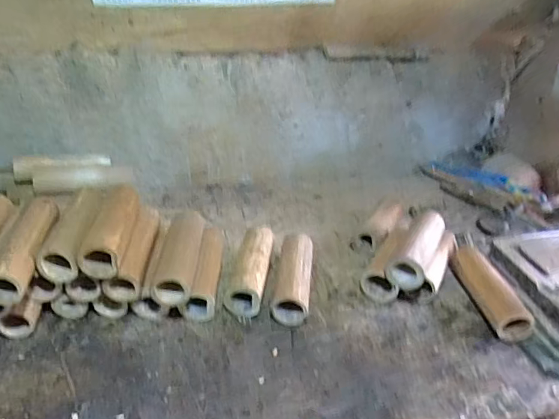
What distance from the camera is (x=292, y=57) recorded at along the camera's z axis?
1033 mm

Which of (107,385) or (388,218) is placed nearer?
(107,385)

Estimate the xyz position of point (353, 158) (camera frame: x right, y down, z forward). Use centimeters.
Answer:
(18.1, -12.5, 118.7)

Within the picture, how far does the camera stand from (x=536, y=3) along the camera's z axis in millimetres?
1065

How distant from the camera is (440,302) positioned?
2.667 feet

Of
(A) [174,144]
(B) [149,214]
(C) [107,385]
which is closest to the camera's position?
(C) [107,385]

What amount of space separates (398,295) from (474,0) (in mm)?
704

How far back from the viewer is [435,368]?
681 millimetres

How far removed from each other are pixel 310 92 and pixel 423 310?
1.762 feet

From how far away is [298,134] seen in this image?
111.4 cm

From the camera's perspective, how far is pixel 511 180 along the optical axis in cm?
107.4

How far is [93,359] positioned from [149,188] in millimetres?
487

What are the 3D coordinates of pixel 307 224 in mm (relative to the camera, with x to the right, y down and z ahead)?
(57, 30, 992)

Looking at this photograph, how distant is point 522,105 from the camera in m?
1.153

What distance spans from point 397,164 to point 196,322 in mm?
730

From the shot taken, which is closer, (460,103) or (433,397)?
(433,397)

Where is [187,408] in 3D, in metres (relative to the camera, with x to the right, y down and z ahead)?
(-0.115, 0.247, 0.588)

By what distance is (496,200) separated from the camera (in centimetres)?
108.5

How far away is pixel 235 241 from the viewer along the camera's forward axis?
0.907 meters

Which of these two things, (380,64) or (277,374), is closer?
(277,374)

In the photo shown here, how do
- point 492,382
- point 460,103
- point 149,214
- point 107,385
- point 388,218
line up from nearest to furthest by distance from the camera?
point 107,385
point 492,382
point 149,214
point 388,218
point 460,103

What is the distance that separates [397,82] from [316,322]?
638mm

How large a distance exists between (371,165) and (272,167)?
10.26 inches
